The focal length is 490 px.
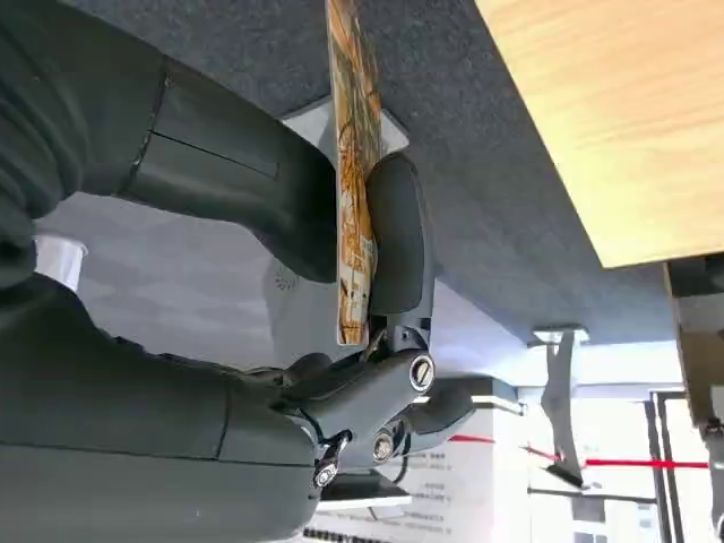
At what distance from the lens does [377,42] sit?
120.2 cm

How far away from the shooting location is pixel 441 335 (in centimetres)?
383.1

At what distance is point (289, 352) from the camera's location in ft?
3.87

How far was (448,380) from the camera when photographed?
5.60m

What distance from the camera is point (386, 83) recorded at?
4.363 ft

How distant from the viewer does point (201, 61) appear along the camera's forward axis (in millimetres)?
1304
